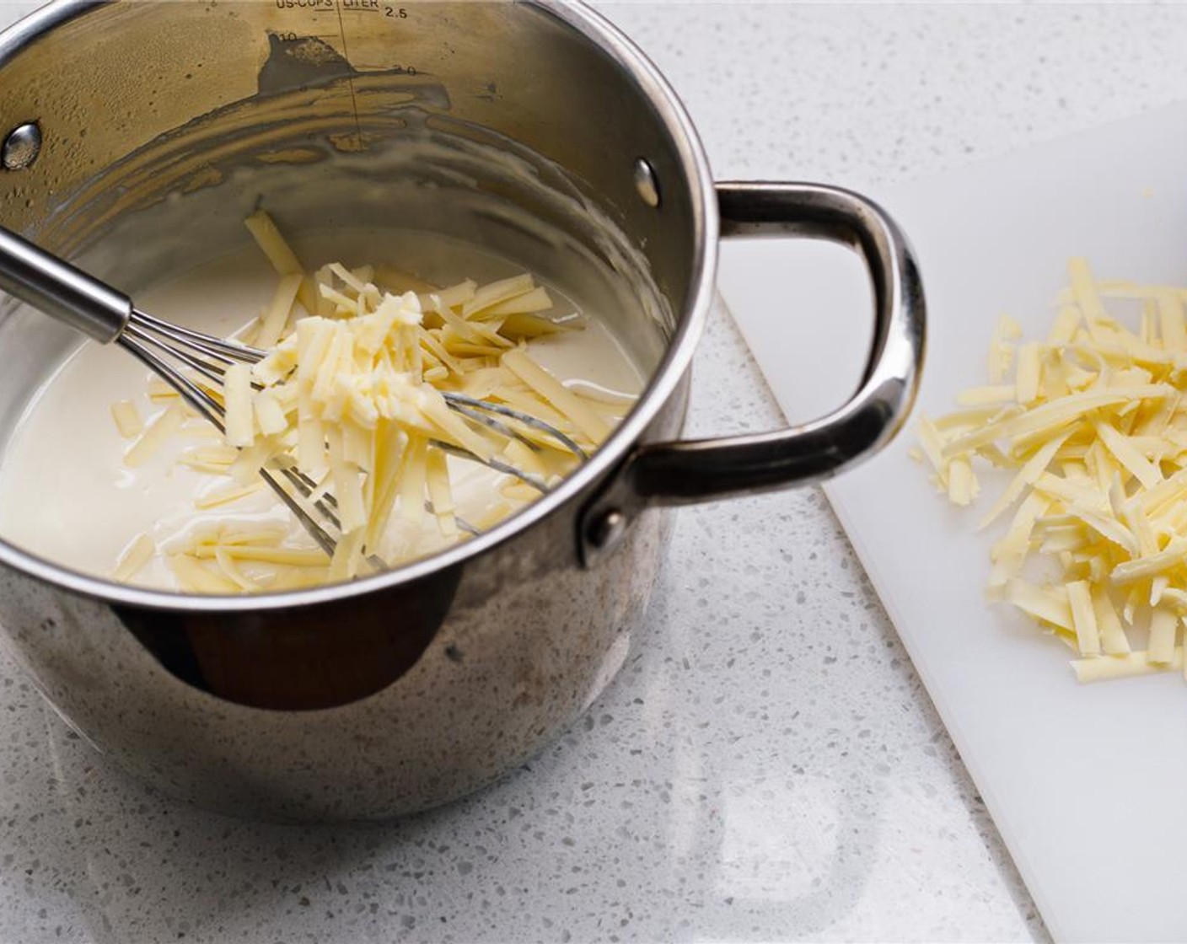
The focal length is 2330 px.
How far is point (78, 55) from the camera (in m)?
0.659
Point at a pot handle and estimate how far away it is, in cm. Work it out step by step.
Location: (805, 439)
Edges: (591, 560), (894, 222)
Span in pixels = √((894 - 591)² + (560 - 222)²) = 454 px
Actual span ≈ 10.8 cm
Depth = focal length · actual span / span in pixels = 2330 · 10.8 / 454 = 55.4 cm
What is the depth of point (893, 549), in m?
0.695
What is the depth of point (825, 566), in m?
0.699
